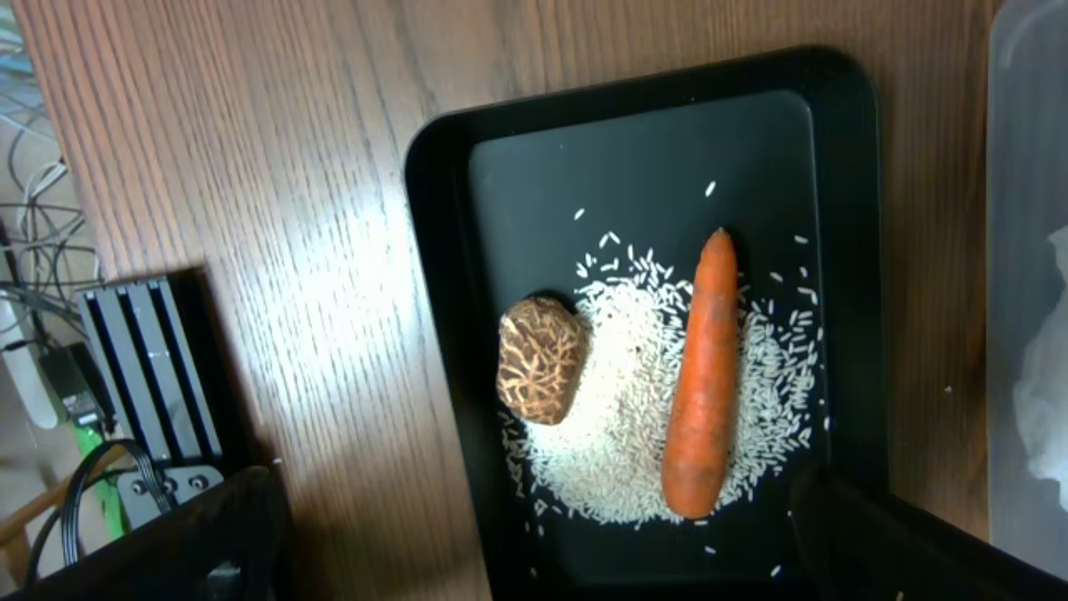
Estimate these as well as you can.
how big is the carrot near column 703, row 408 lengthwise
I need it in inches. 5.1in
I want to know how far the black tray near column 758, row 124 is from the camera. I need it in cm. 23.9cm
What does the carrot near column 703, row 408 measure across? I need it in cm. 2.4cm
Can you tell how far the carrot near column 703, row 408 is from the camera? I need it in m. 0.250m
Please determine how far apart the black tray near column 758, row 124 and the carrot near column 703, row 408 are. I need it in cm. 13.0cm
